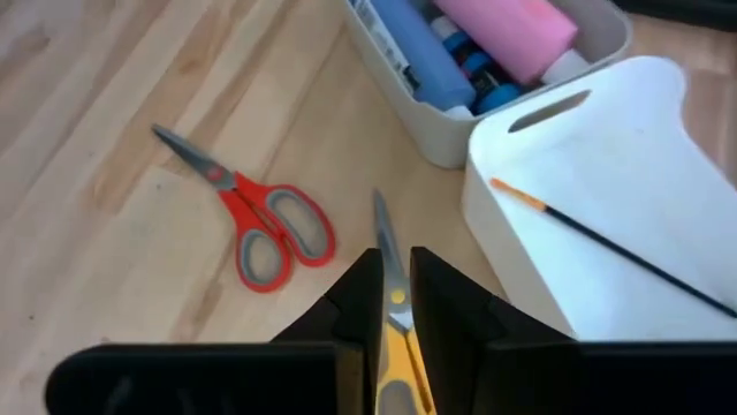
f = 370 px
the white tray at x=645, y=150 distance from the spot at x=333, y=34: 10.6 inches
the spot at x=133, y=233 distance from the spot at x=613, y=141: 14.4 inches
the spot at x=19, y=288 distance from the spot at x=232, y=35: 10.8 inches
